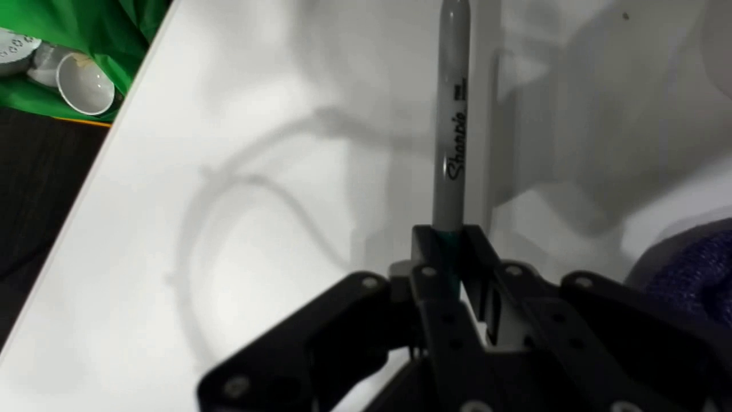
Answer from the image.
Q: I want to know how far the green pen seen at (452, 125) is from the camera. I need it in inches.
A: 6.1 in
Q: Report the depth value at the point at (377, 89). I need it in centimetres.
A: 19.4 cm
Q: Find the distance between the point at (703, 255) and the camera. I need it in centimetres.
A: 19.6 cm
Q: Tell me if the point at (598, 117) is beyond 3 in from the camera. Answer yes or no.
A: yes
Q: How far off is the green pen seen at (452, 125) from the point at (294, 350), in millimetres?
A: 100 mm
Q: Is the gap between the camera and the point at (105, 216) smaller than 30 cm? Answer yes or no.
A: yes
